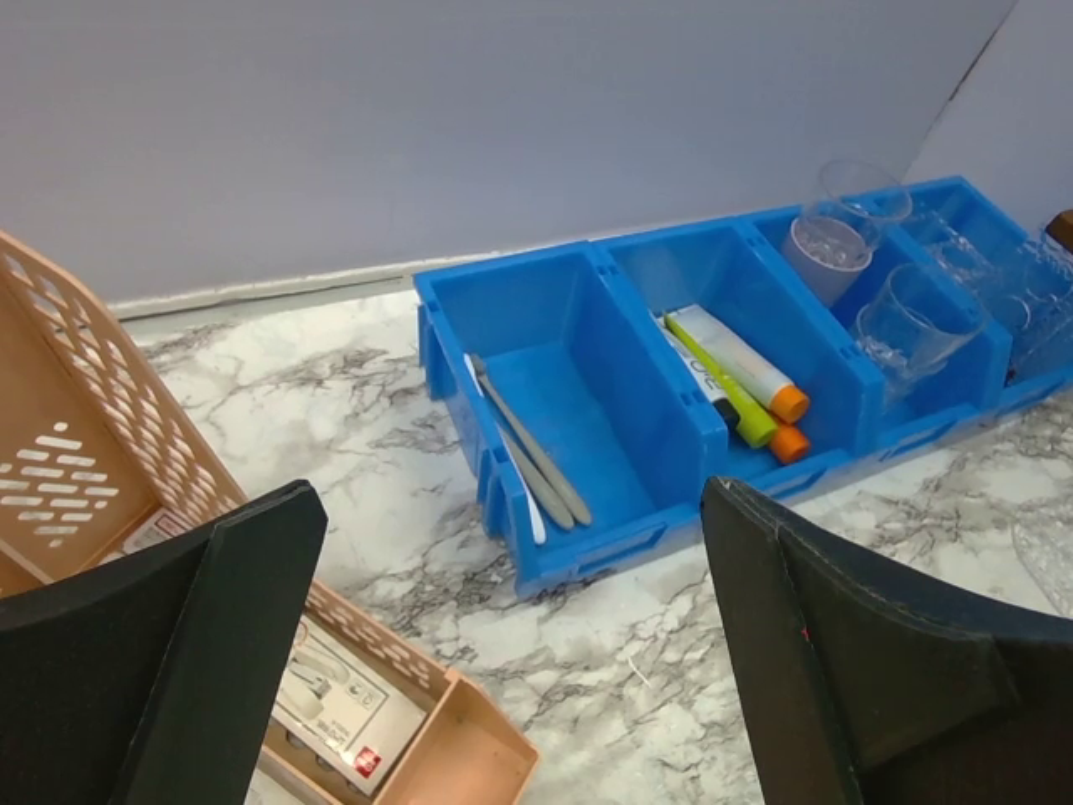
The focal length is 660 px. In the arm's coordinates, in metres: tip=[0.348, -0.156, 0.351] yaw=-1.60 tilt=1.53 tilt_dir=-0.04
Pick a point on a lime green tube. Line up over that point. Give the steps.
Lime green tube: at (758, 426)
Going straight down, the gripper lands at: (457, 763)
Error right in the picture ~ 0.234 m
Error up in the picture ~ 0.249 m
Picture right, in the arm's axes = (cos(yaw), sin(yaw)) = (cos(-1.60), sin(-1.60)) = (-0.029, -1.000)
Picture up, in the arm's axes = (-sin(yaw), cos(yaw)) = (1.000, -0.029)
Move = error right * picture right + error up * picture up = 0.234 * (-0.029, -1.000) + 0.249 * (1.000, -0.029) = (0.242, -0.241) m
Goal = tip + move = (0.348, -0.156) + (0.242, -0.241) = (0.590, -0.397) m
Length of the move = sqrt(0.242**2 + (-0.241)**2) = 0.342 m
Lined up before moving (within 0.02 m)? 0.342 >= 0.02, so no
